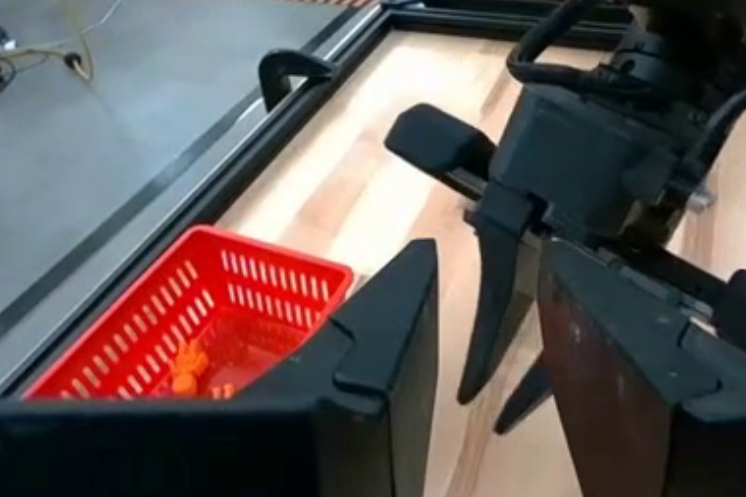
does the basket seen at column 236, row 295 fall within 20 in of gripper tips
yep
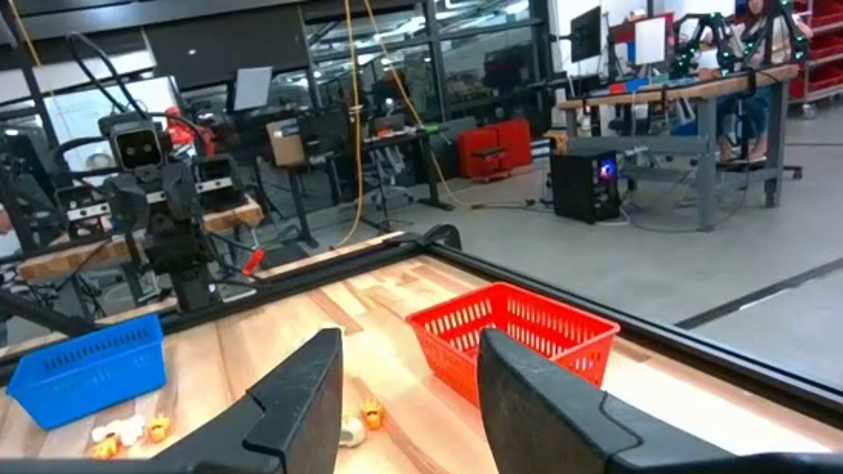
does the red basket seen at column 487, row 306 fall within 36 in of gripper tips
yep
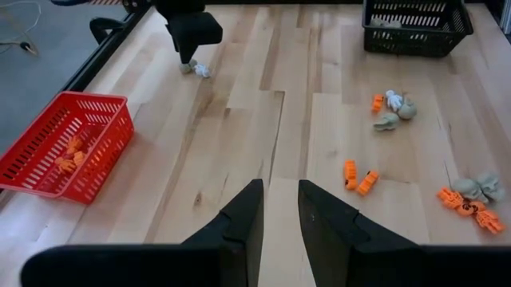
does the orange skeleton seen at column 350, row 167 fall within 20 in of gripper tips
yep
